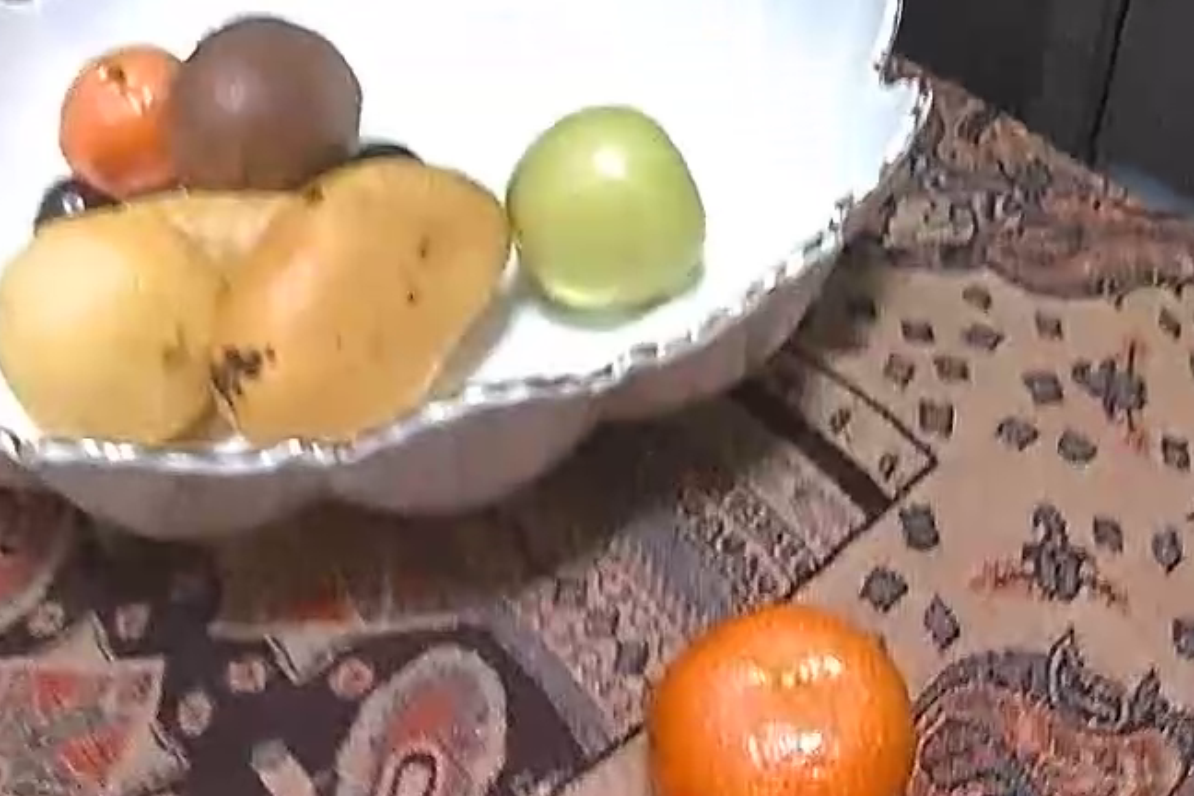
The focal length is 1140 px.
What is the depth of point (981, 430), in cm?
24.6
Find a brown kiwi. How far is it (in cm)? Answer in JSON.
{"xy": [262, 105], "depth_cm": 27.1}
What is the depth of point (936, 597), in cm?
22.1
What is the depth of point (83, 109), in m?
0.30
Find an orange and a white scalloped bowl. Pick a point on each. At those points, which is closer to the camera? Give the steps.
Orange: at (785, 721), depth ≈ 17.2 cm
White scalloped bowl: at (487, 6), depth ≈ 34.4 cm
Compare the depths: 17.2 < 34.4
Answer: orange
